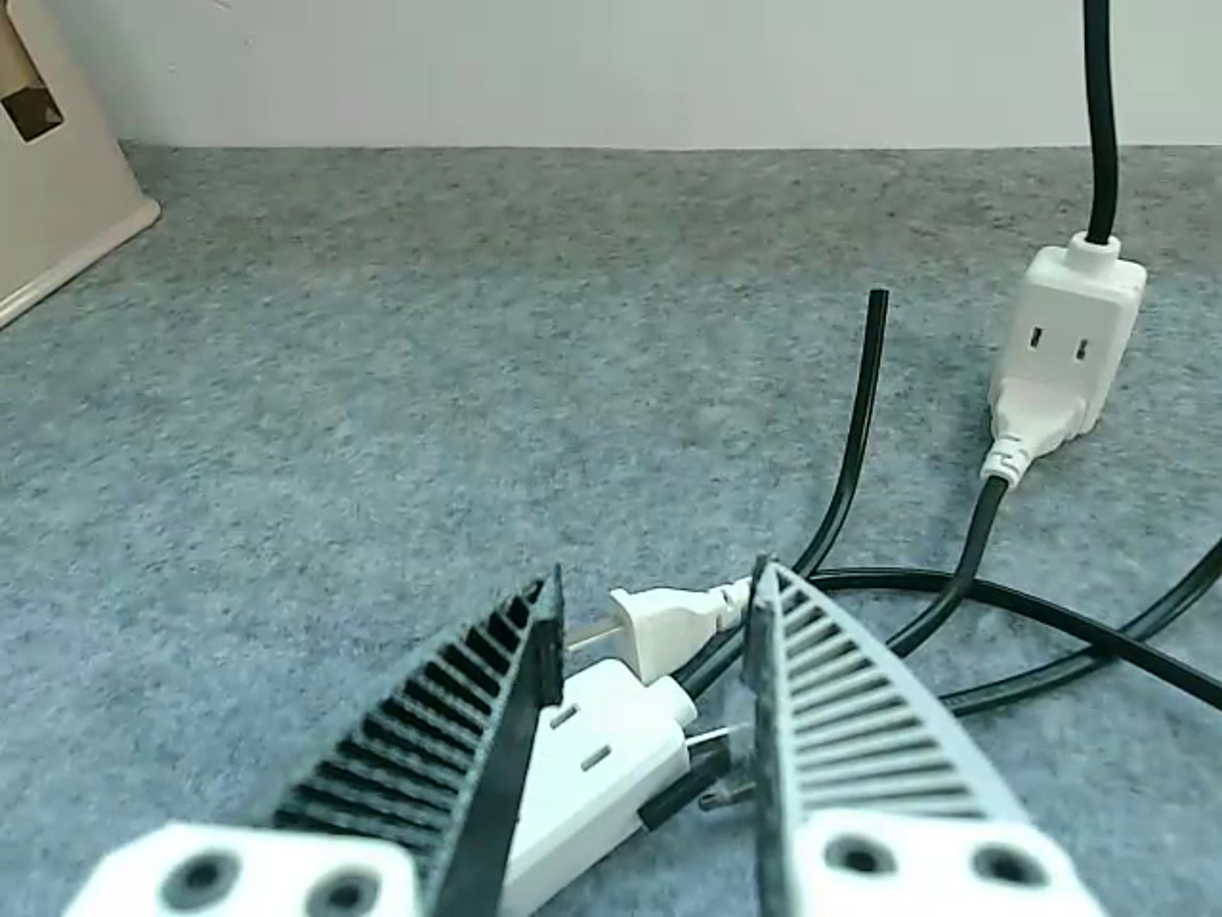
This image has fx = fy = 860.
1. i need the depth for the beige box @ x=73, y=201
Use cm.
Somewhere near 38.7cm.
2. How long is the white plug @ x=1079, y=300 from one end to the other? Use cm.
close to 6.2cm
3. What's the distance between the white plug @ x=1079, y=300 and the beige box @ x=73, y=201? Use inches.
15.9in
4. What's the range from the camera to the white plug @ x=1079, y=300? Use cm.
Depth: 22.9cm.
